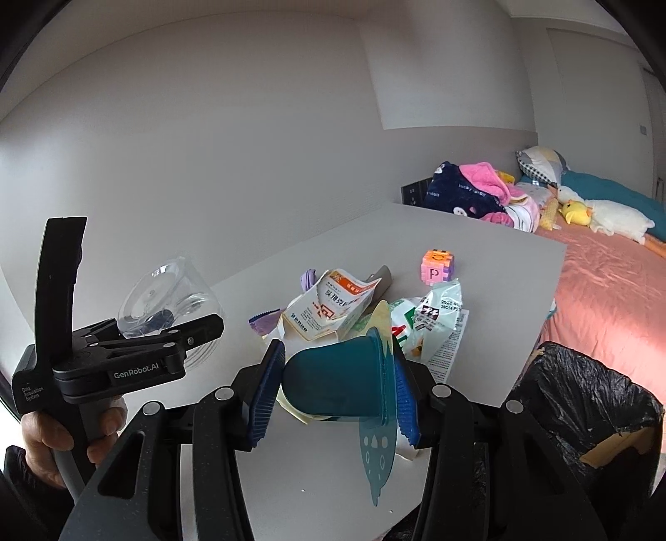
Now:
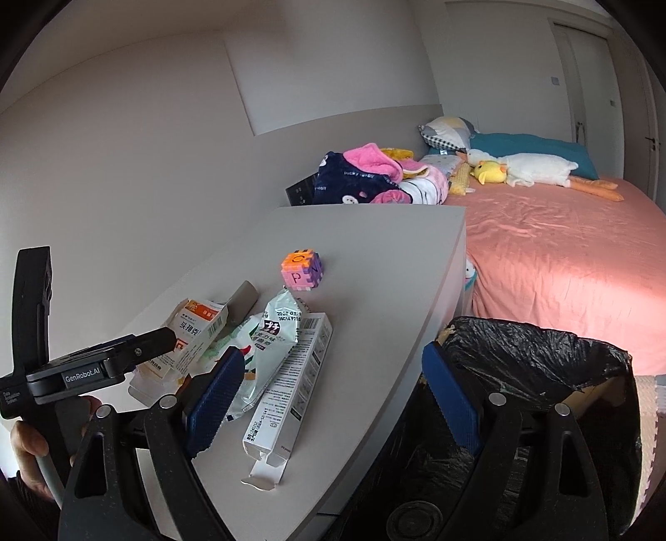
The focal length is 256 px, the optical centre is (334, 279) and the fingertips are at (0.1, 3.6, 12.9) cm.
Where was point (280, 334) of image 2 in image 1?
[439, 320]
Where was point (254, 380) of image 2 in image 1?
[420, 356]
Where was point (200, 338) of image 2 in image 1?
[354, 310]
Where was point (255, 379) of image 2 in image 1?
[421, 355]
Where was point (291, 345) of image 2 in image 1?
[451, 332]
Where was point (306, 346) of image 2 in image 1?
[456, 335]
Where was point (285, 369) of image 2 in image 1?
[439, 352]
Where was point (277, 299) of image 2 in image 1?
[445, 289]
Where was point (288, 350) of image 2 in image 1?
[448, 335]
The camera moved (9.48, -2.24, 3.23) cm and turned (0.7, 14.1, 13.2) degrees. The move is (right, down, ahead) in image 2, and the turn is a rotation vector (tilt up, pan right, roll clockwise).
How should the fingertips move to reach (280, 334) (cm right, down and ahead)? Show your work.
Same point in image 1: (439, 320)
Lens distortion: too large to triangulate
Depth by eye ≈ 21.5 cm
Right of the camera ≈ -4.7 cm
Down from the camera ≈ 4.7 cm
Offset = (right, down, depth) - fingertips = (-4.7, 4.7, 21.5) - (0.1, 3.6, 12.9) = (-4.8, 1.1, 8.6) cm
Between the fingers? no
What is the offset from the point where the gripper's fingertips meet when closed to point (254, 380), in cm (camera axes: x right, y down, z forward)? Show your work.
Same point in image 1: (420, 356)
Lens distortion: too large to triangulate
Depth by eye ≈ 17.8 cm
Right of the camera ≈ -6.1 cm
Down from the camera ≈ 7.7 cm
Offset = (right, down, depth) - fingertips = (-6.1, 7.7, 17.8) - (0.1, 3.6, 12.9) = (-6.2, 4.1, 4.9) cm
Between the fingers? no
